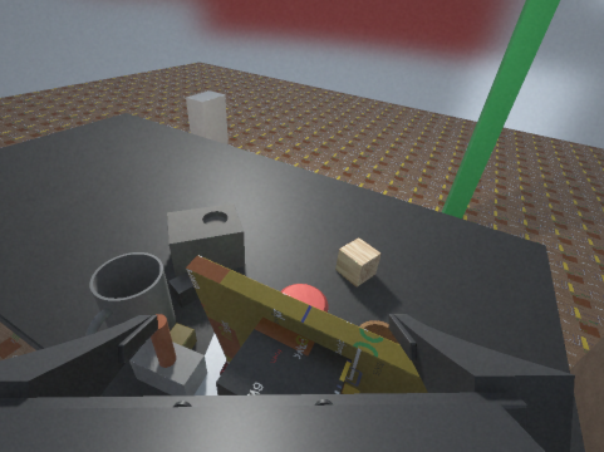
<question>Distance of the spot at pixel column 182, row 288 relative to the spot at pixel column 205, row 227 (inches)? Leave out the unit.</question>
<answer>4</answer>
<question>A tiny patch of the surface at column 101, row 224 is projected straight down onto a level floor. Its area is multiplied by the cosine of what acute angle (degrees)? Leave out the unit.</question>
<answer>0</answer>
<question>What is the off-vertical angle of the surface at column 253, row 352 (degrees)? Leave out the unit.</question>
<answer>90</answer>
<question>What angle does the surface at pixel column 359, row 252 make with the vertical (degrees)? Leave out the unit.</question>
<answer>89</answer>
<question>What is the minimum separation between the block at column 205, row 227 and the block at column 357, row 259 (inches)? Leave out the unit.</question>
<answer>6</answer>
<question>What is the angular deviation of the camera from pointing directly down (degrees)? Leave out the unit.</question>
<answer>52</answer>
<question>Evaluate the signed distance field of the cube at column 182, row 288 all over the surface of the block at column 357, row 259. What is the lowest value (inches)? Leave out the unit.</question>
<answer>9</answer>
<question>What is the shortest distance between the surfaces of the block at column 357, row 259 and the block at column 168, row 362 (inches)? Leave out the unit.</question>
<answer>10</answer>
